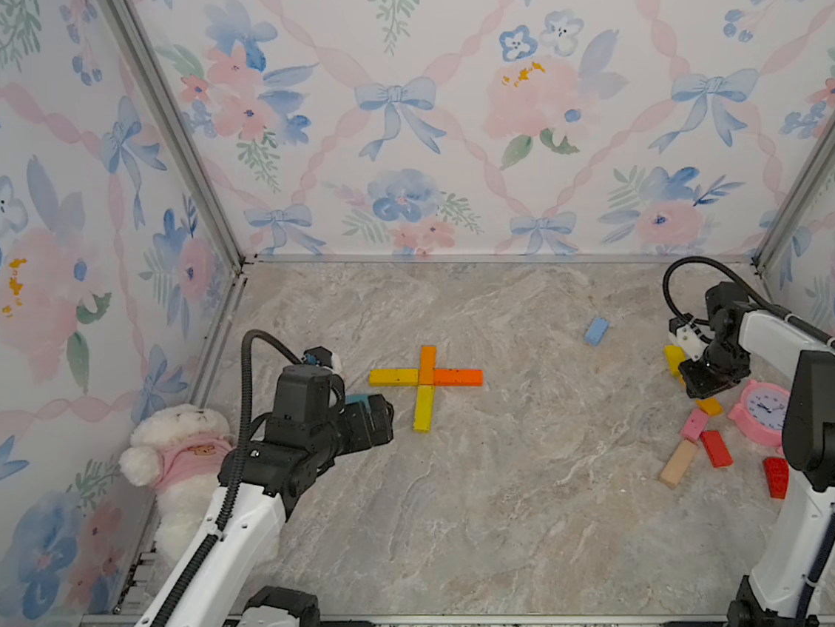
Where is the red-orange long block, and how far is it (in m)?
(442, 376), 1.026 m
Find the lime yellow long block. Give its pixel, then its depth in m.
(424, 400), 0.997 m
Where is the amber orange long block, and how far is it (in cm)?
(430, 363), 105.4 cm
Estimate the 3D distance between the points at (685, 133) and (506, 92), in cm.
34.8
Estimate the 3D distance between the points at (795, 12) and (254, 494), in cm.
101.6
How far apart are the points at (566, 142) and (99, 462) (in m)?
0.938
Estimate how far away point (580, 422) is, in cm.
98.1
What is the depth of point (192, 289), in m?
1.093
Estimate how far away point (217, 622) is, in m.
0.465
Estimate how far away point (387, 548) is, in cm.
84.4
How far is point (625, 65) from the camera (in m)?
0.935
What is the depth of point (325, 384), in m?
0.638
